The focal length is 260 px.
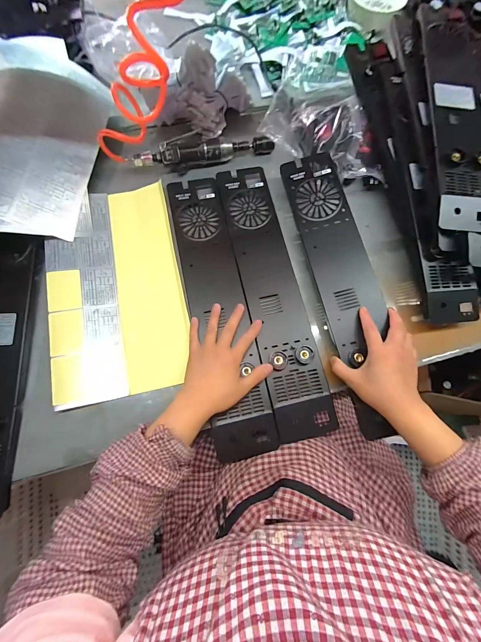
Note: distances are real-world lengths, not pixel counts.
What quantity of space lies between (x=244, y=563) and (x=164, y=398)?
249mm

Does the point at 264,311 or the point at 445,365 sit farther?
the point at 445,365

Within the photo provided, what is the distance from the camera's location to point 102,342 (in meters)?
0.43

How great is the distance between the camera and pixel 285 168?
19.81 inches

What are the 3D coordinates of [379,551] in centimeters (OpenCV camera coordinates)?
(11.9, 19.7, 22.7)

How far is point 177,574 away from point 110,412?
23.8 centimetres

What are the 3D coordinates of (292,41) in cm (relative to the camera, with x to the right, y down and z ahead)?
(12.4, -66.4, 62.9)

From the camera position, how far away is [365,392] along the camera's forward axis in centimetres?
38.3

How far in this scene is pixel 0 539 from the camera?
0.83 m

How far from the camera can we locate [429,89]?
47.9cm

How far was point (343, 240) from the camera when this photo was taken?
46.6 cm

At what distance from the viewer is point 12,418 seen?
0.39 m

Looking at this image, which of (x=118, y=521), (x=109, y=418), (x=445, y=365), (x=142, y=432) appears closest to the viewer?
(x=118, y=521)

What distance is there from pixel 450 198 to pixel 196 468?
24.26 inches

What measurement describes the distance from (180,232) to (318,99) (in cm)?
43.1

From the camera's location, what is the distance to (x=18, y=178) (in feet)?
1.37

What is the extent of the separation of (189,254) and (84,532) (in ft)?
1.31

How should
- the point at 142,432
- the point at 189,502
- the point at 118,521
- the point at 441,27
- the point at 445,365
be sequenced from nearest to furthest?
the point at 118,521
the point at 142,432
the point at 189,502
the point at 441,27
the point at 445,365

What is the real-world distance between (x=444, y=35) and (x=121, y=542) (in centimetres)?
100.2

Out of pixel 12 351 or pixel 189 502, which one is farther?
pixel 189 502

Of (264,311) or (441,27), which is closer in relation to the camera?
(264,311)

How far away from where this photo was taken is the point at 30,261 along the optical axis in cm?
44.7

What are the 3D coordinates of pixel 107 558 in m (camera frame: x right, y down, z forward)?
(-0.137, 0.244, 0.272)
